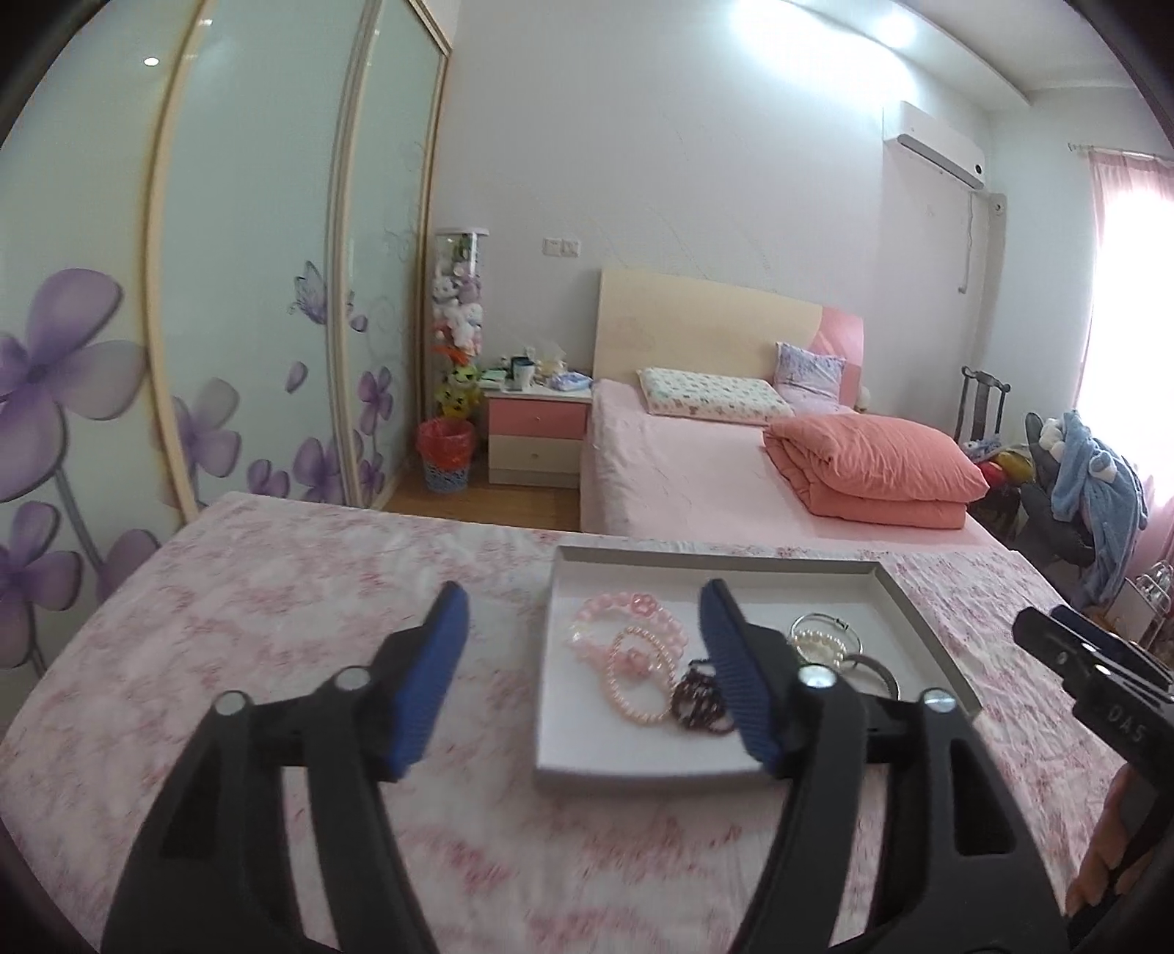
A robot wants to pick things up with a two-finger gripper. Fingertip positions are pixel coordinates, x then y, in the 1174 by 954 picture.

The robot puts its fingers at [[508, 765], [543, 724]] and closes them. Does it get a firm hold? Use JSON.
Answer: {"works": false, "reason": "finger_hits_object"}

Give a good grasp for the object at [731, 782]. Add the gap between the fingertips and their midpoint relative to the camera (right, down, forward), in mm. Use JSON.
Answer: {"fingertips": [[581, 827], [624, 760]], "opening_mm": 50, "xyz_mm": [10, 168, 198]}

